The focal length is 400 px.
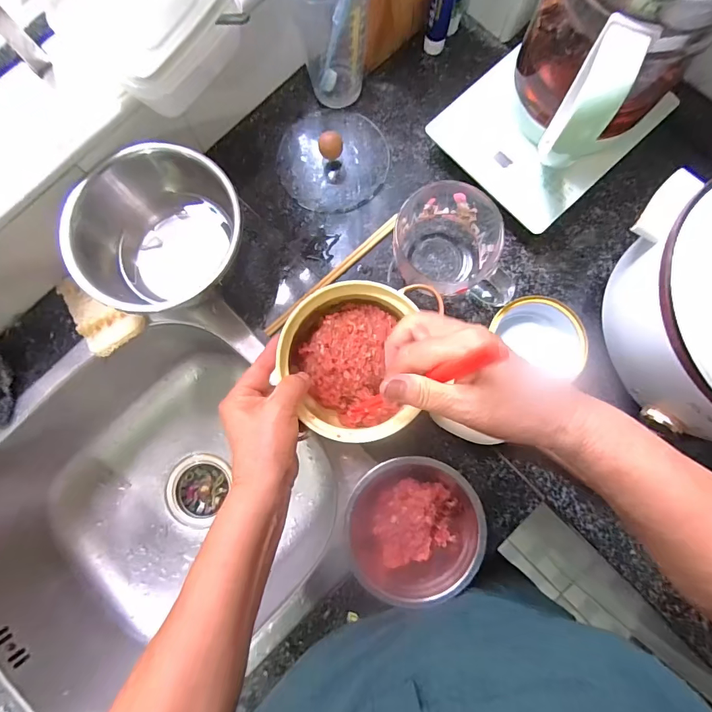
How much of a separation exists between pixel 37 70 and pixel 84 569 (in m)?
0.621

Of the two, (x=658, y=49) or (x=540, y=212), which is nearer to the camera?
(x=658, y=49)

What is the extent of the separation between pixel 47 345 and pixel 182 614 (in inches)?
14.35

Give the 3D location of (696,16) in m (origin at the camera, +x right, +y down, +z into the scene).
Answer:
(0.265, -0.264, 0.310)

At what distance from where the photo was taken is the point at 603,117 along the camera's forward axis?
32.9 cm

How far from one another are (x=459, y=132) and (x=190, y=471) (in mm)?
603

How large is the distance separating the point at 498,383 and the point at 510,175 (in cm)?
31.9

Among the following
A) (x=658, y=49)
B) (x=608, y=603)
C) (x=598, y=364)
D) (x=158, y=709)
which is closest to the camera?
(x=158, y=709)

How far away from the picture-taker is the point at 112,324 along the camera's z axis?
45.9 cm

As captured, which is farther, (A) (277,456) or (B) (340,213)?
(B) (340,213)

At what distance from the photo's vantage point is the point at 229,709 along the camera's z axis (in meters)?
0.272

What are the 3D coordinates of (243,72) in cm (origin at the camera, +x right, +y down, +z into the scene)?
(-13.2, -33.4, 46.8)

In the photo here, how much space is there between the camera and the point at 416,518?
1.245 feet

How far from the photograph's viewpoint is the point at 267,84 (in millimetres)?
496

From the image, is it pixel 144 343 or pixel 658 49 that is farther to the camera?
pixel 144 343

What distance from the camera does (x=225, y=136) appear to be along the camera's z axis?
0.509 m

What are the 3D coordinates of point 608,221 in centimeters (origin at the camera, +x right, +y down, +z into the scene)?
(29.4, -15.7, 46.2)

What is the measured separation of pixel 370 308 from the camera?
402mm

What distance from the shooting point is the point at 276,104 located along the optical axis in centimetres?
51.1

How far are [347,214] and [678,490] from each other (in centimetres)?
40.1

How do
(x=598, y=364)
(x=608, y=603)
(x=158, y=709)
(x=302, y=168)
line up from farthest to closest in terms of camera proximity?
(x=608, y=603) > (x=302, y=168) > (x=598, y=364) > (x=158, y=709)

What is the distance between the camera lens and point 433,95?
50.7 cm

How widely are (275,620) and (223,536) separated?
19.2cm
